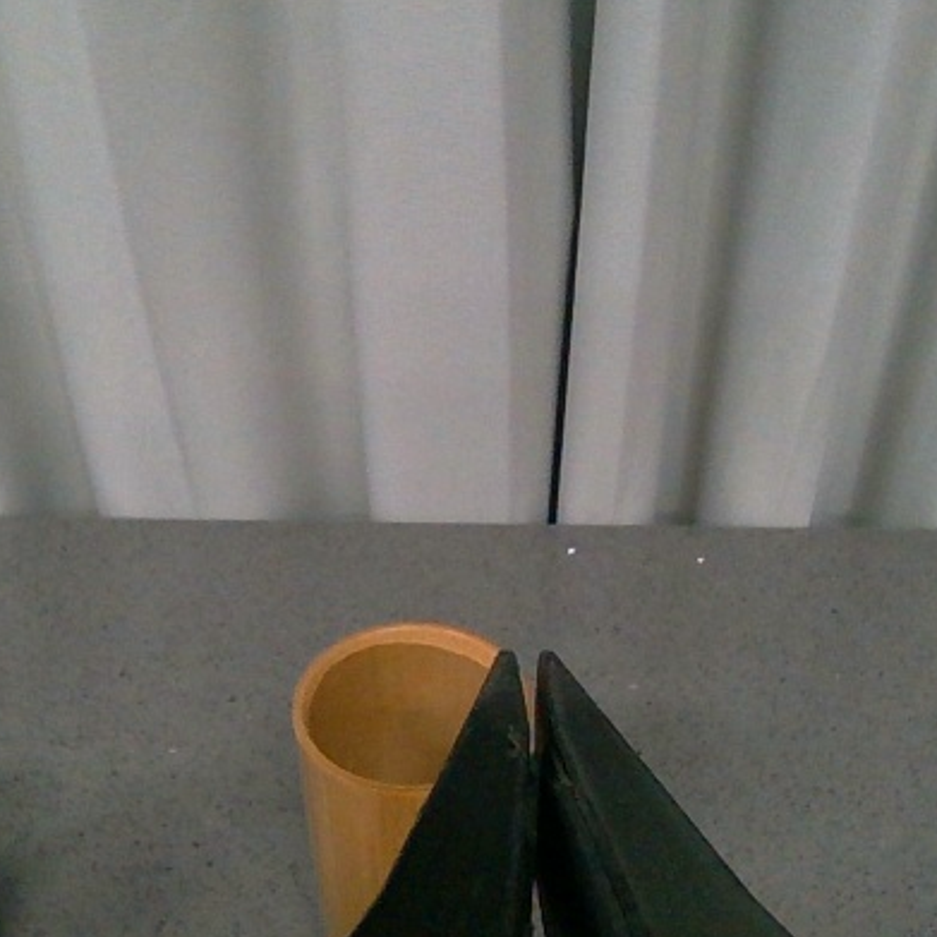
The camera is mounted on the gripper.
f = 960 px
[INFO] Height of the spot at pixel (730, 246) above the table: 7.1 inches
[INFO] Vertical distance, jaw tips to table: 11.2 inches
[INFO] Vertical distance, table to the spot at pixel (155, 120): 10.3 inches
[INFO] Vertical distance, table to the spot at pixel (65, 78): 11.2 inches
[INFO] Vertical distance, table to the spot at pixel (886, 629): 0.0 inches
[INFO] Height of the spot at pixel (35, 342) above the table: 4.4 inches
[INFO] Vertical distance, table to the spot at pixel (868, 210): 8.3 inches
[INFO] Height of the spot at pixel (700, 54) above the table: 11.4 inches
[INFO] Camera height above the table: 13.9 inches
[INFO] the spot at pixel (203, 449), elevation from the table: 2.1 inches
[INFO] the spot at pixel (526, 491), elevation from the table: 0.8 inches
